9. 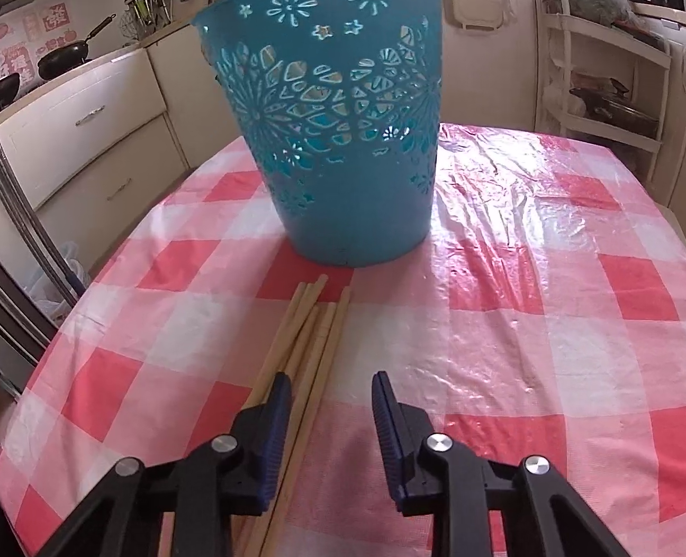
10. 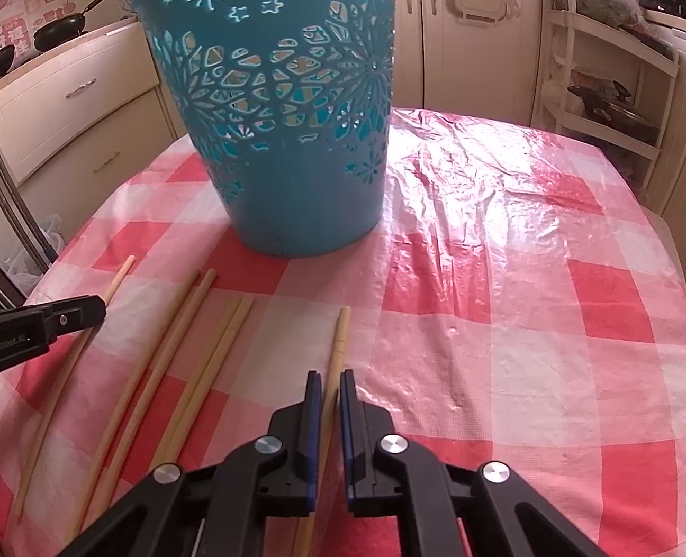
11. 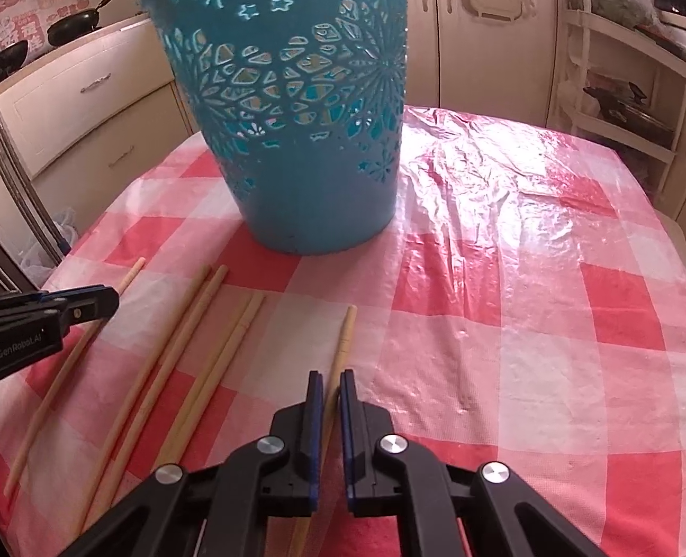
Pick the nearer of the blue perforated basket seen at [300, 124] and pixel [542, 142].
the blue perforated basket seen at [300, 124]
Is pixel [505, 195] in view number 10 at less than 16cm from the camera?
nope
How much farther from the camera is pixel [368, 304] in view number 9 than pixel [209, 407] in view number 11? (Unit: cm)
4.6cm
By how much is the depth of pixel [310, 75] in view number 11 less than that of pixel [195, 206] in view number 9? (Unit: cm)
18.3cm
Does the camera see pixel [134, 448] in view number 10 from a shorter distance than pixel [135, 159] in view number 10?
yep
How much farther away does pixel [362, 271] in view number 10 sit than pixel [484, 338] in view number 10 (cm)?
3.5cm
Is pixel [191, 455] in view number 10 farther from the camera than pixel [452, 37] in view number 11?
nope
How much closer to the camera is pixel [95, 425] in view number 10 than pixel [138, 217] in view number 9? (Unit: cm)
105.4cm
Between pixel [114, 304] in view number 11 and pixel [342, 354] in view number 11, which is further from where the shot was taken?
pixel [114, 304] in view number 11
